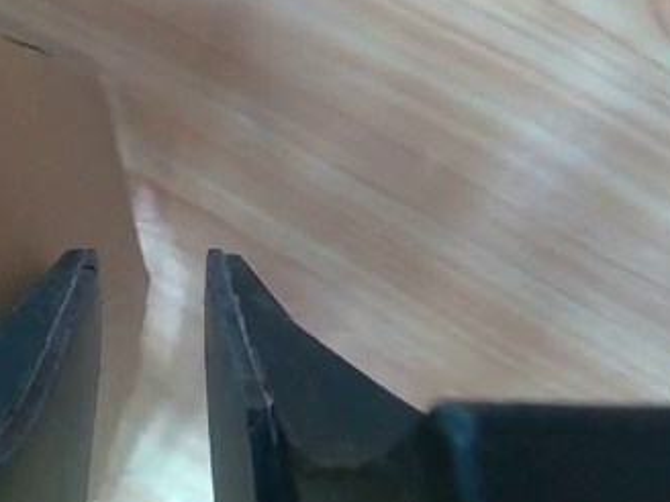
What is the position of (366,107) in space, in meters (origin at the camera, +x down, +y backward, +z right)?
(-0.032, -0.197, 0.006)

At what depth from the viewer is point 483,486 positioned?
3.6 centimetres

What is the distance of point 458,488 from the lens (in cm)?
3.7

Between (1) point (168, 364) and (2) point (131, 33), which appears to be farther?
(1) point (168, 364)

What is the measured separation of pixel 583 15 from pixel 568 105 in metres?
0.02

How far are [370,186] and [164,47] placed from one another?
5.7 cm

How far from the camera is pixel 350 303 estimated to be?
21.1 cm

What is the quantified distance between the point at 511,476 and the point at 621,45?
0.17 metres

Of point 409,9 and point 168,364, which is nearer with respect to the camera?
point 409,9

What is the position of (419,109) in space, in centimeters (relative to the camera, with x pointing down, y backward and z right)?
(-3.1, -19.6, 1.8)

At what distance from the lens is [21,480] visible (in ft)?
0.22

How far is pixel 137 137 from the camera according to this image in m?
0.20

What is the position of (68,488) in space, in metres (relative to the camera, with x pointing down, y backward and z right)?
(0.028, -0.101, -0.031)

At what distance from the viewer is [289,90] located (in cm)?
19.8

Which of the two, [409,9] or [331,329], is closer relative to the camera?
[409,9]

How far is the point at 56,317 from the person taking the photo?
0.11 metres

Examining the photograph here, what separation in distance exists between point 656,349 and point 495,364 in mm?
33

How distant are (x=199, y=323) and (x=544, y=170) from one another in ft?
0.28

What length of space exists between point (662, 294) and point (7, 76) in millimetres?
142

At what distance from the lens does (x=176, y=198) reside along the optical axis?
0.21 m

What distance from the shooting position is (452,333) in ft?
0.69
